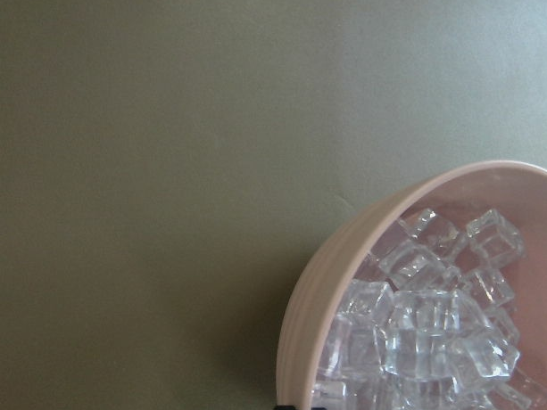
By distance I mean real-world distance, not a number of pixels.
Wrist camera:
- distance between the spot at (203, 73) and the spot at (150, 217): 8.5 centimetres
- the spot at (66, 62) depth value: 20.8 centimetres
- range to the spot at (203, 73): 23.0 centimetres
- line length the spot at (18, 382) to the spot at (509, 344): 25.9 centimetres
- depth reading for the spot at (150, 217): 22.0 centimetres
